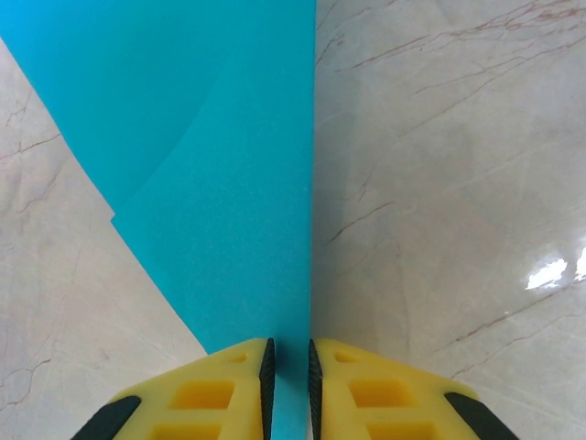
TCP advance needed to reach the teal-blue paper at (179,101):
3.7 centimeters
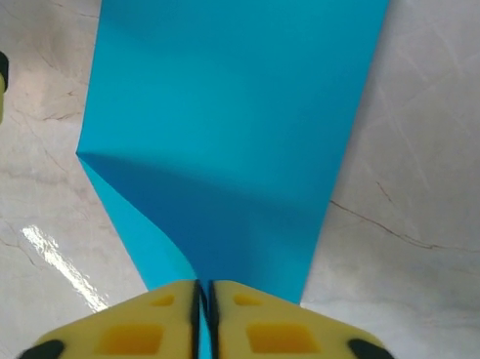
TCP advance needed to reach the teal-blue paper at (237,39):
5.6 centimeters
